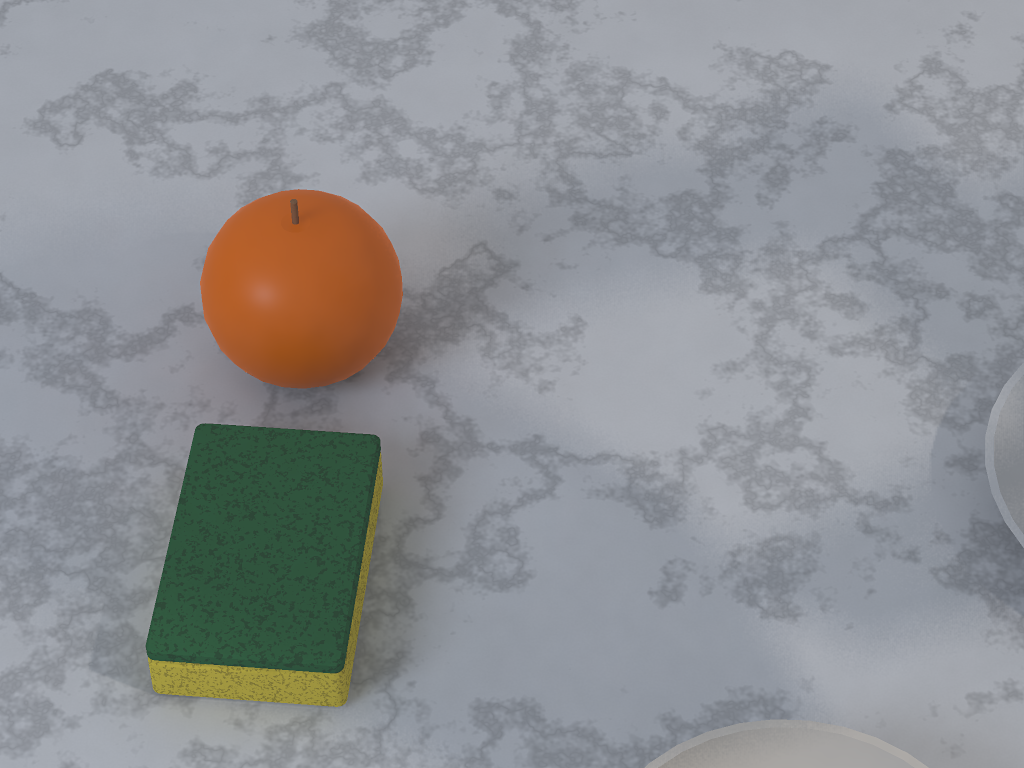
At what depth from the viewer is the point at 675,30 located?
3.771ft

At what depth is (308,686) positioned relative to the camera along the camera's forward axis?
912mm

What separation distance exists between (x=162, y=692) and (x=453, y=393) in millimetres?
165

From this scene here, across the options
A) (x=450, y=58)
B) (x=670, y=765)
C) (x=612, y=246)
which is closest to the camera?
(x=670, y=765)

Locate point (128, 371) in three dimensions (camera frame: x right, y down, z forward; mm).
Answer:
(-141, -5, 1023)

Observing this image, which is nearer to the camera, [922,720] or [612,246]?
[922,720]

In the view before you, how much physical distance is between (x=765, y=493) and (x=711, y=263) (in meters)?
0.115

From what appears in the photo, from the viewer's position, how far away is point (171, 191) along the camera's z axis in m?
1.087

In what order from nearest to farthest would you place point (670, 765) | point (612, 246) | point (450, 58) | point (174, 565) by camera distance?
point (670, 765) → point (174, 565) → point (612, 246) → point (450, 58)

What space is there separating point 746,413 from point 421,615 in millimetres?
147

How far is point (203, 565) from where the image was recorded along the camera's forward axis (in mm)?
929

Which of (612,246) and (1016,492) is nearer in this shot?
(1016,492)

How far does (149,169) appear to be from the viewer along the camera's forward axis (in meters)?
1.096

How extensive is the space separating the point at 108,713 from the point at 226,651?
0.048 meters

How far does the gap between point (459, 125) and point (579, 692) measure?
281 millimetres

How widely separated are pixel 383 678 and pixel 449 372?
0.140 meters

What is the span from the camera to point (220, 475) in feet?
3.136

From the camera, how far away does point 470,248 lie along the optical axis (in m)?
1.065

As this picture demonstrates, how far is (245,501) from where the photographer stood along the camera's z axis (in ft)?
3.110

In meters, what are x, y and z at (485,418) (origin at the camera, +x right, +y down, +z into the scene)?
(-0.010, 0.012, 1.006)

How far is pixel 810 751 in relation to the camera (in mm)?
872

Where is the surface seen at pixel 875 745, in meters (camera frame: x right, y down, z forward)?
(0.113, 0.112, 0.864)

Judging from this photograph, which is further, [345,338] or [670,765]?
[345,338]
